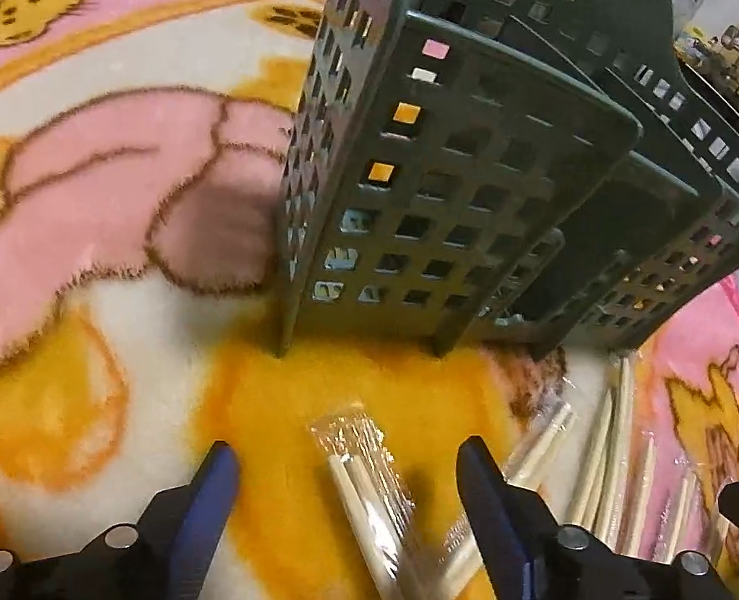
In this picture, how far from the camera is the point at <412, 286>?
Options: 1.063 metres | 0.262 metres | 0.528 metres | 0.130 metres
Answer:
0.130 metres
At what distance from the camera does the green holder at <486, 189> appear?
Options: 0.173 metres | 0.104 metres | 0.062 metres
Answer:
0.104 metres
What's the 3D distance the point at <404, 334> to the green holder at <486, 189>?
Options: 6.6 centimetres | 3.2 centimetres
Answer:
6.6 centimetres
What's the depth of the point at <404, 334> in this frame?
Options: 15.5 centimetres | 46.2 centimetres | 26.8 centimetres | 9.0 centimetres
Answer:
15.5 centimetres
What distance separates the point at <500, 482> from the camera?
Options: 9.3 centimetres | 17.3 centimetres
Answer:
9.3 centimetres
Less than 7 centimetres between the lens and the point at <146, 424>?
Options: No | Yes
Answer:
No
